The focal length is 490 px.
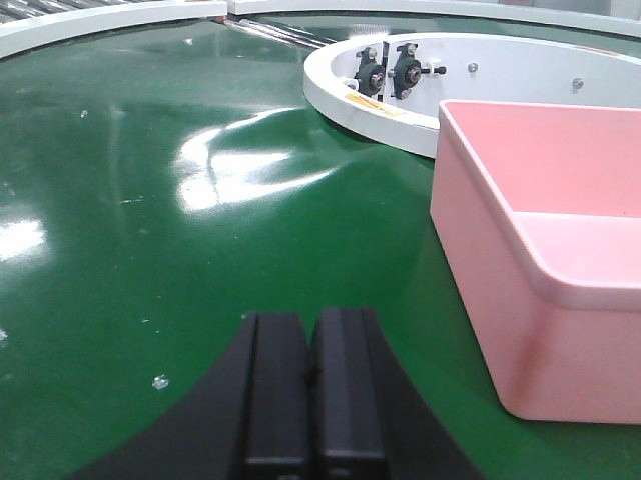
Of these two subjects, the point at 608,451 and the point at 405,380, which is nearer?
the point at 405,380

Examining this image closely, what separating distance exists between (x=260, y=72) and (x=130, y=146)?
13.89 inches

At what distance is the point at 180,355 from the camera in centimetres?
29.5

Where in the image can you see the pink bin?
(546, 251)

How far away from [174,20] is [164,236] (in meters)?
0.969

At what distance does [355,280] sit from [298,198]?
0.130m

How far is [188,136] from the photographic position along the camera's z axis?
1.920ft

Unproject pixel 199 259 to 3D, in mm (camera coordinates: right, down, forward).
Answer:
(-84, 31, 377)

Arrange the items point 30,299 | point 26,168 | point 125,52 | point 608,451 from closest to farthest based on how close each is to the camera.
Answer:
point 608,451, point 30,299, point 26,168, point 125,52

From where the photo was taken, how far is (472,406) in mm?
273

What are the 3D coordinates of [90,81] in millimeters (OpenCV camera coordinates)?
(-331, -208, 752)

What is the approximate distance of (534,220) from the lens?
43.9 centimetres

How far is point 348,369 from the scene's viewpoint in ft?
0.303

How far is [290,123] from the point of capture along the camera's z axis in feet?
2.101

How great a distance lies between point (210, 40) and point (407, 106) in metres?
0.434

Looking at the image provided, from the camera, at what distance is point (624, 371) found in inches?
9.22

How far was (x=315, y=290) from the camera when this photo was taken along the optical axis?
35.2cm

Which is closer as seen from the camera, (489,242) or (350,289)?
(489,242)
